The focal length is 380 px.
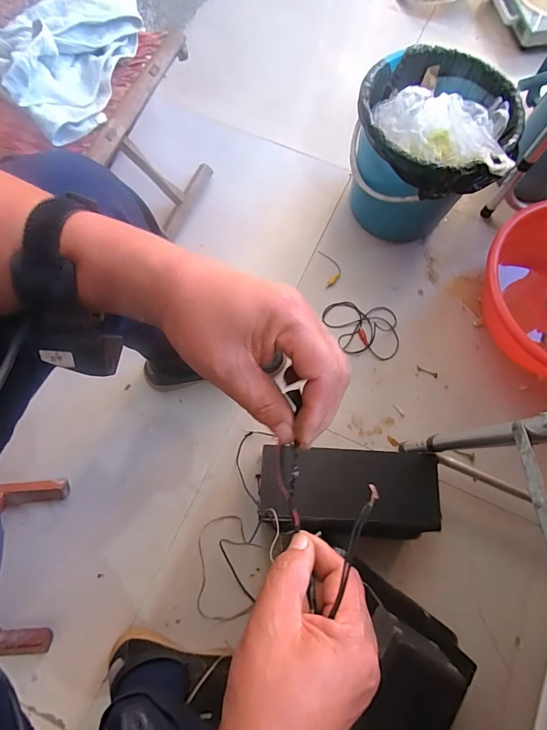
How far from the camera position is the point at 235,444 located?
2.366 ft

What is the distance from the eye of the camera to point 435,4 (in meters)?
0.989

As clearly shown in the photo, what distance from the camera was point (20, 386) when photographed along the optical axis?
377 mm

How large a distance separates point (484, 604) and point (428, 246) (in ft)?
2.287

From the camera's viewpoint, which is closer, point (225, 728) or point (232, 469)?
point (225, 728)

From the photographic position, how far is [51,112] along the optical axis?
0.531 m

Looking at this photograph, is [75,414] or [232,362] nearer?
[232,362]

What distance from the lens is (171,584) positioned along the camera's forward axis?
0.658 metres

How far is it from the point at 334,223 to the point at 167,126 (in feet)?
1.488

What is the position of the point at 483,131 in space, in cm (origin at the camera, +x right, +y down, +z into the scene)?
(33.3, -37.0, 60.6)

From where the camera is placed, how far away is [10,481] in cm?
68.7

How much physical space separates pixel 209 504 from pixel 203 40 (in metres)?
1.155

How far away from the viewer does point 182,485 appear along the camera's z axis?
70.5 cm

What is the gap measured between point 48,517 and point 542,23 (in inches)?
60.56

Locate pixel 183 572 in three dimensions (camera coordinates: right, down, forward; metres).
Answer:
(-0.155, 0.359, 0.662)

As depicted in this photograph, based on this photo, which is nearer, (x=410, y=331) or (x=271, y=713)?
(x=271, y=713)

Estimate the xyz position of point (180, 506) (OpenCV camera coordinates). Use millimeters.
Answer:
(-169, 258, 697)

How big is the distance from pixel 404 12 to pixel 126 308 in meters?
1.255

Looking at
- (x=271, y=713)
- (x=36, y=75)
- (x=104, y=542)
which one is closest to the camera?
(x=271, y=713)

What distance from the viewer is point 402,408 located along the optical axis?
2.457 ft

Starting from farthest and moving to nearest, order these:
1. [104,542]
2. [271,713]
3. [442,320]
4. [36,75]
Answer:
[442,320] > [104,542] > [36,75] > [271,713]

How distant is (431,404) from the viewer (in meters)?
0.747

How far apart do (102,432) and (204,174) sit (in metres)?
0.597
